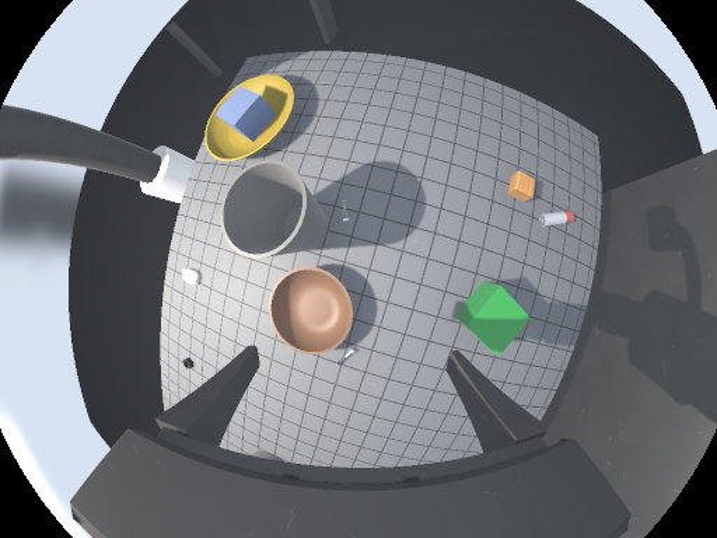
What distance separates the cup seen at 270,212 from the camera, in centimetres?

I'd estimate 24.0 cm.

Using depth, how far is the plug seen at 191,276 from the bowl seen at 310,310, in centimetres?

Somewhere around 18.5 cm.

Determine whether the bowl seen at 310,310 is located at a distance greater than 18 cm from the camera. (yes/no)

Yes.

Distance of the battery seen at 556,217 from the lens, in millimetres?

The depth is 216 mm.

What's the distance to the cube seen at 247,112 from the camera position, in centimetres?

About 23.1 cm.

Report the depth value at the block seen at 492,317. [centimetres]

It's roughly 19.7 cm from the lens.

